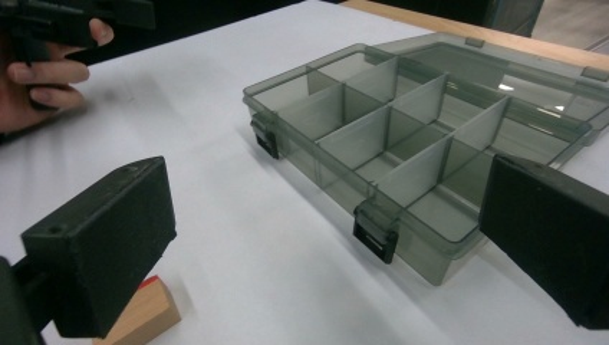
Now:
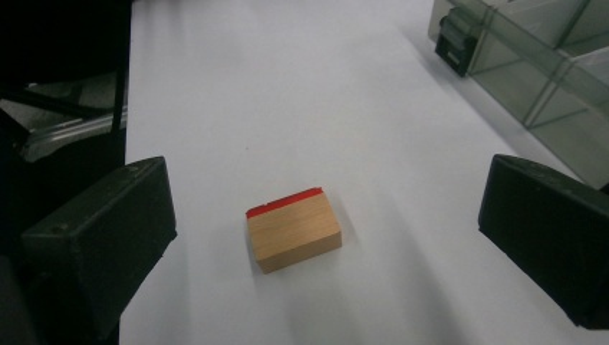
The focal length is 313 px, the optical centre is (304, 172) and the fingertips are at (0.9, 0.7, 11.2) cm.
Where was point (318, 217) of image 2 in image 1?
[146, 304]
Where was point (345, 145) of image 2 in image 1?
[187, 233]
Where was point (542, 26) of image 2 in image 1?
[313, 119]
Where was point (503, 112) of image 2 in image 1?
[307, 180]
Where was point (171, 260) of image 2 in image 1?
out of view
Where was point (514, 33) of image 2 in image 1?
[289, 128]
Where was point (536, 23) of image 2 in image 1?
[307, 118]
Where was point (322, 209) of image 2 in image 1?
[152, 295]
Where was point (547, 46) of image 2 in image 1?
[307, 138]
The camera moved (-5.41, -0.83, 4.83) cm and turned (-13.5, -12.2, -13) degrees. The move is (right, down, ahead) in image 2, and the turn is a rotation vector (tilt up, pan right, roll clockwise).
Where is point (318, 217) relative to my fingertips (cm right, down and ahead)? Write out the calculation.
Match in image 1: (146, 304)
Lens distortion: small
Without the rotation = (146, 304) rotated by (13.5, 12.2, 13) degrees = (214, 191)
Shift in x = 214 − 318 = -104 px
Pixels from centre = 214 − 304 = -90 px
Depth = (focal length × move right − pixels from centre × move ahead) ÷ shift = (313 × (-5.41) − (-90) × 4.83) ÷ (-104) = (-1693.33 − (-434.7)) ÷ (-104) = -1258.63 ÷ (-104) = 12.1 cm
Right of the camera = (x − centre x) × depth ÷ focal length = (318 − 304) × 12.1 ÷ 313 = 0.5 cm
Down from the camera = (y − centre y) × depth ÷ focal length = (217 − 172) × 12.1 ÷ 313 = 1.7 cm
Offset = (right, down, depth) − fingertips = (0.5, 1.7, 12.1) − (0.9, 0.7, 11.2) = (-0.4, 1.0, 0.9) cm
Would closing now pinch that exact spot? maybe
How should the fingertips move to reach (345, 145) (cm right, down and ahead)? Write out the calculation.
Match in image 1: (187, 233)
Lens distortion: small
Without the rotation = (187, 233) rotated by (13.5, 12.2, 13) degrees = (257, 139)
Shift in x = 257 − 345 = -88 px
Pixels from centre = 257 − 304 = -47 px
Depth = (focal length × move right − pixels from centre × move ahead) ÷ shift = (313 × (-5.41) − (-47) × 4.83) ÷ (-88) = (-1693.33 − (-227.01)) ÷ (-88) = -1466.32 ÷ (-88) = 16.7 cm
Right of the camera = (x − centre x) × depth ÷ focal length = (345 − 304) × 16.7 ÷ 313 = 2.2 cm
Down from the camera = (y − centre y) × depth ÷ focal length = (145 − 172) × 16.7 ÷ 313 = -1.4 cm
Offset = (right, down, depth) − fingertips = (2.2, -1.4, 16.7) − (0.9, 0.7, 11.2) = (1.3, -2.1, 5.5) cm
Would closing now pinch that exact spot? no
